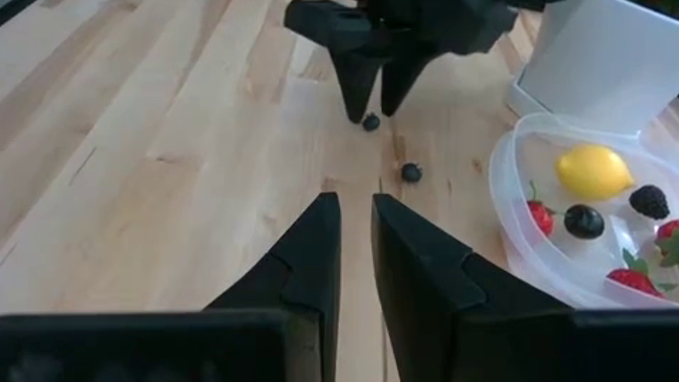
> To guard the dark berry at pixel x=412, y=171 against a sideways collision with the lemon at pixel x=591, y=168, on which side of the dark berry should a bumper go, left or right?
right
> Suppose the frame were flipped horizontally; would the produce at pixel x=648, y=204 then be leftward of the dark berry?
yes
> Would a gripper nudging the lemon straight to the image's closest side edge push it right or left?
right
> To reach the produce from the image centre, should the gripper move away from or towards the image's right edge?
towards
